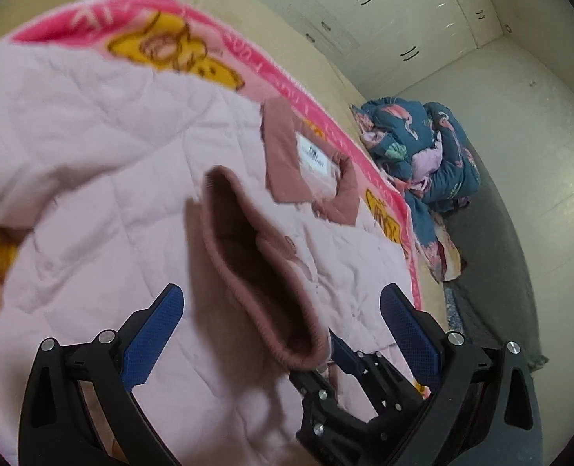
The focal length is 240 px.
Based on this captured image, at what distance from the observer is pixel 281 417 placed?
16.2cm

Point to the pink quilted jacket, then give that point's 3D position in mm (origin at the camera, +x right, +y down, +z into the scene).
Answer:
(97, 160), at (-125, -46, 117)

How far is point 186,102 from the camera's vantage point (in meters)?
0.203

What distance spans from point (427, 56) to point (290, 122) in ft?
9.161

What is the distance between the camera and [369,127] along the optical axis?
932 mm

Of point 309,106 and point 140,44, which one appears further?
point 309,106

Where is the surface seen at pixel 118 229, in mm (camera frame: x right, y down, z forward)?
(-107, -1, 127)

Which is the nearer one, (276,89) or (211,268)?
(211,268)

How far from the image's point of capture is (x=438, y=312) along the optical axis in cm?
86.8

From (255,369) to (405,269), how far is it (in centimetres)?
39.3

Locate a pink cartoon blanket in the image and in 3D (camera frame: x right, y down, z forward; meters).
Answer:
[210,50], at (-0.132, -0.317, 0.316)

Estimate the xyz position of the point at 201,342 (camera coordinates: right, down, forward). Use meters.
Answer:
(-0.059, 0.077, 0.148)

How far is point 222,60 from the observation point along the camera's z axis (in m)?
0.330

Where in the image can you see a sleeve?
(257, 262)

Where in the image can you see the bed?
(273, 22)

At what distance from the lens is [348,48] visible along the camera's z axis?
1.871 m

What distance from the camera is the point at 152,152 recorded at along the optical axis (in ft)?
0.528

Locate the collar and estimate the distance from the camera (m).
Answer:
(281, 156), 0.290 m

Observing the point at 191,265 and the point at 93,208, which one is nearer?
the point at 93,208

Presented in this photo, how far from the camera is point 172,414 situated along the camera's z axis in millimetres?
107

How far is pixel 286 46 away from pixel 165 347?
1.002 meters

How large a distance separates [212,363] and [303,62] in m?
1.005
